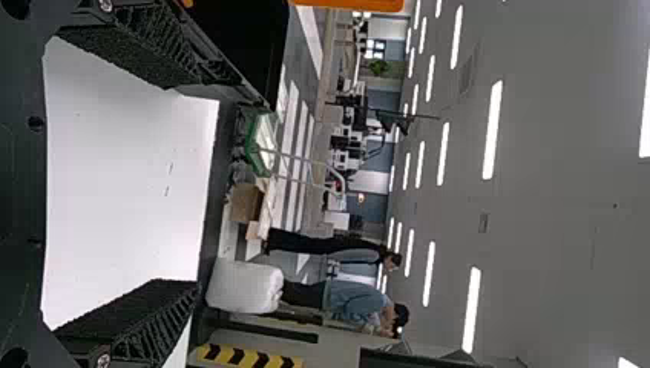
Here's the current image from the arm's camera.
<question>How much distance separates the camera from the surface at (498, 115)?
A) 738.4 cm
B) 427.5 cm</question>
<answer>B</answer>
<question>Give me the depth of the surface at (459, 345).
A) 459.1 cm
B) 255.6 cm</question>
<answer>A</answer>
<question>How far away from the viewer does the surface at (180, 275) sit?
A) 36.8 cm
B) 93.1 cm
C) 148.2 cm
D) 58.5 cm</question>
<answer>D</answer>
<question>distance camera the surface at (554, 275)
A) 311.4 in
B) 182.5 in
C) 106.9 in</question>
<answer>C</answer>
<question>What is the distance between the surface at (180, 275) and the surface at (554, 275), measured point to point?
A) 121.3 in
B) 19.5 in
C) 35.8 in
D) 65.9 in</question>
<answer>A</answer>
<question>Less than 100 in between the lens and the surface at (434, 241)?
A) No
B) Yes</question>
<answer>A</answer>
